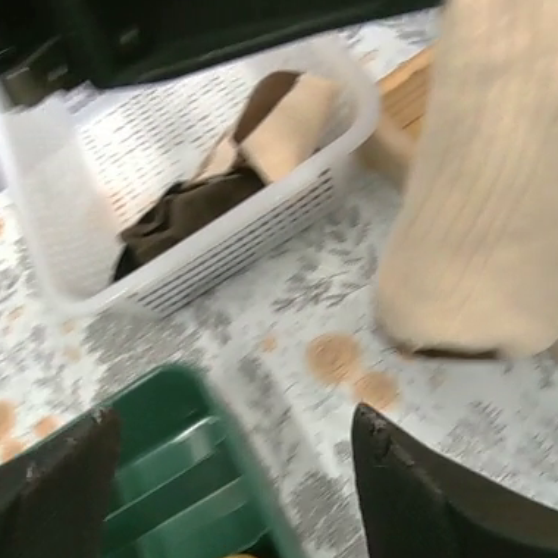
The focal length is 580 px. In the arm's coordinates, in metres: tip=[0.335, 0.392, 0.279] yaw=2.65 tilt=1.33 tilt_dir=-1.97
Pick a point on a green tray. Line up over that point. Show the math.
Green tray: at (194, 504)
Going straight down, the gripper lands at: (381, 535)
Offset right in the picture ≈ -0.129 m
Offset up in the picture ≈ 0.026 m
Picture right, in the arm's axes = (cos(yaw), sin(yaw)) = (cos(2.65), sin(2.65)) = (-0.882, 0.472)
Picture up, in the arm's axes = (-sin(yaw), cos(yaw)) = (-0.472, -0.882)
Move = offset right × picture right + offset up × picture up = -0.129 × (-0.882, 0.472) + 0.026 × (-0.472, -0.882) = (0.102, -0.084) m
New position = tip + move = (0.335, 0.392) + (0.102, -0.084) = (0.437, 0.308) m
Distance to move = √(0.102² + (-0.084)²) = 0.132 m
Lined up already (within 0.02 m)? 0.132 ≥ 0.02, so no
